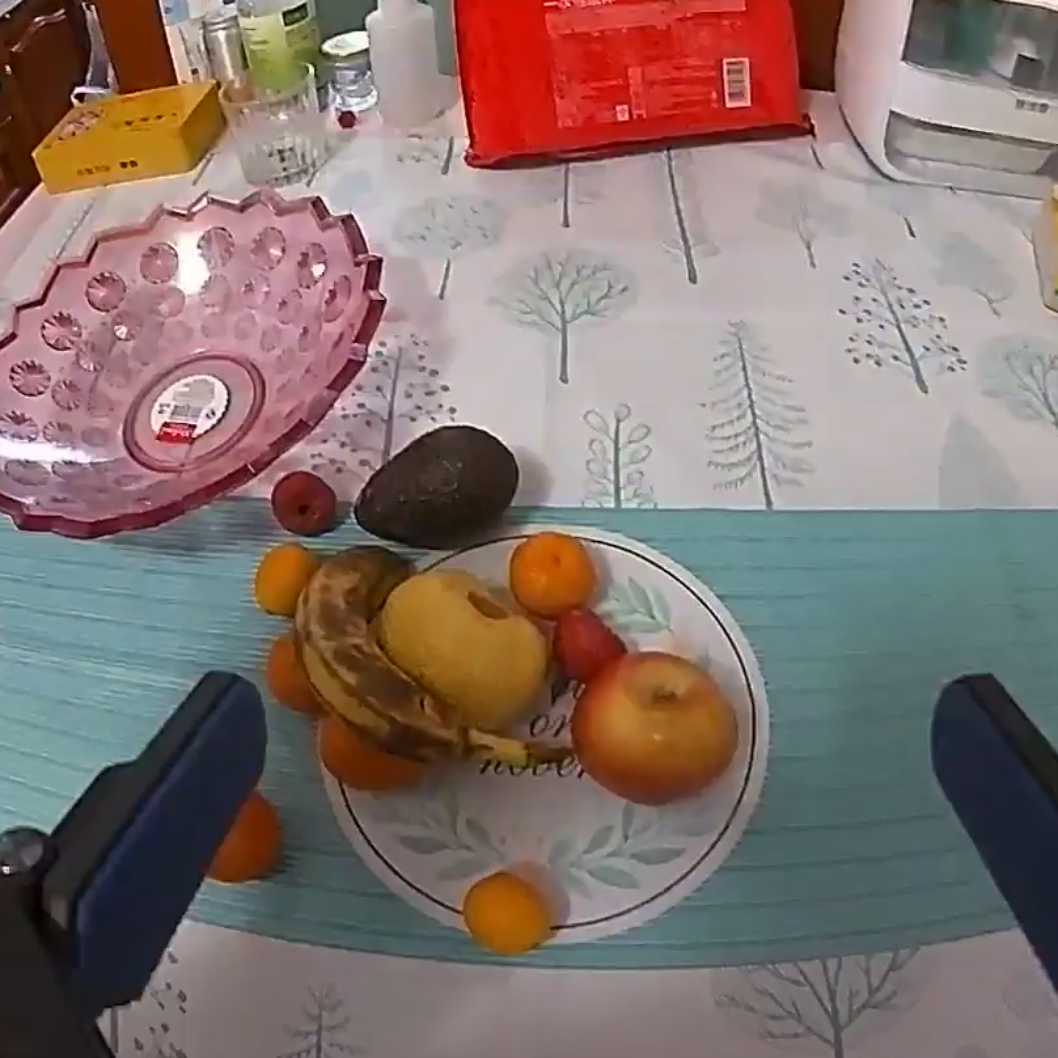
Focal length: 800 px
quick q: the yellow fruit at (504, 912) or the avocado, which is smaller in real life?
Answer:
yellow fruit
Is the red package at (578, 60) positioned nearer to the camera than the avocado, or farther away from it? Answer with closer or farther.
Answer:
farther
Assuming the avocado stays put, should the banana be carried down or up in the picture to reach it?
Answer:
up
